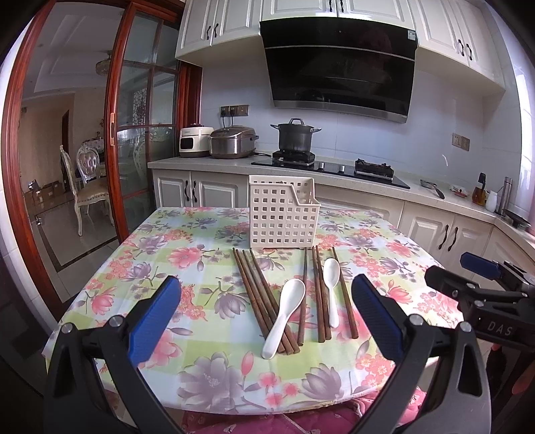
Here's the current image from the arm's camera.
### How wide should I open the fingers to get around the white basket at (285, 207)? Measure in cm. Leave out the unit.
14.3

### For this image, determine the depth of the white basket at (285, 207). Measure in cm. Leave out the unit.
41.2

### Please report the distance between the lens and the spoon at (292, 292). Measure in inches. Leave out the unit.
12.1

